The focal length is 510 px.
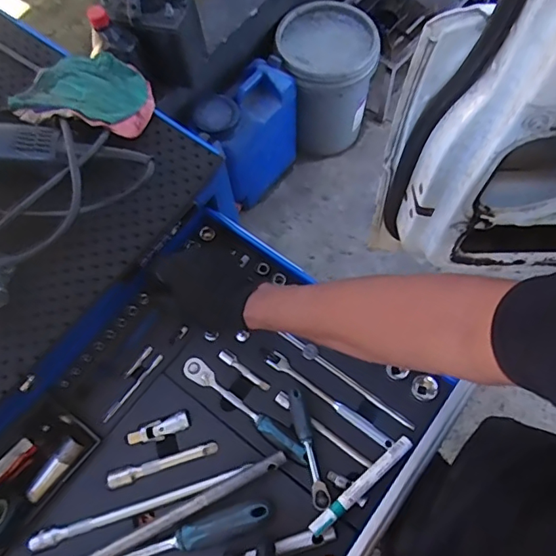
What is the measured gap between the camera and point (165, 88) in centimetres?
122.2

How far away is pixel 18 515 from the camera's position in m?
0.553

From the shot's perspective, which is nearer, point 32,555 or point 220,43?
point 32,555

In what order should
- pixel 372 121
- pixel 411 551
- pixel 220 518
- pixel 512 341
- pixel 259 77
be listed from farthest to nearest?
pixel 372 121 > pixel 259 77 > pixel 220 518 > pixel 411 551 > pixel 512 341

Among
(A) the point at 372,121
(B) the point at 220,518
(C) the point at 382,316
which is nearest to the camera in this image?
(C) the point at 382,316

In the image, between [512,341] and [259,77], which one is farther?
[259,77]

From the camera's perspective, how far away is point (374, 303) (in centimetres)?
43.6

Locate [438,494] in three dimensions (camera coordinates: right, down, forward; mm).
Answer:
(166, 224, 514)

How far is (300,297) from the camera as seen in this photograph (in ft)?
1.640

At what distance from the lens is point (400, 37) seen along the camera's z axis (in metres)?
1.638

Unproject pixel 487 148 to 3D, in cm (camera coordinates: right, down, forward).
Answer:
(20.4, -12.6, 48.6)

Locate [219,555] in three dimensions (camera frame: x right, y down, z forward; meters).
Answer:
(-0.061, 0.290, 0.528)

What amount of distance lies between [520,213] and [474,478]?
1.030ft

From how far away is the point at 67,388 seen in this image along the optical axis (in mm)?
608

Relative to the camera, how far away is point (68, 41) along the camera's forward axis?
2027 millimetres

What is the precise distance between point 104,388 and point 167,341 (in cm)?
8.9

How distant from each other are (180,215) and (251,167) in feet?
3.000

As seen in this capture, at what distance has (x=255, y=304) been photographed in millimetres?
544

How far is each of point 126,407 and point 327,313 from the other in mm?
280

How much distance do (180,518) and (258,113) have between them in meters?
1.080

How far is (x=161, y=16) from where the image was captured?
109.7cm

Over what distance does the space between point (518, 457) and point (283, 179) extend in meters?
1.340
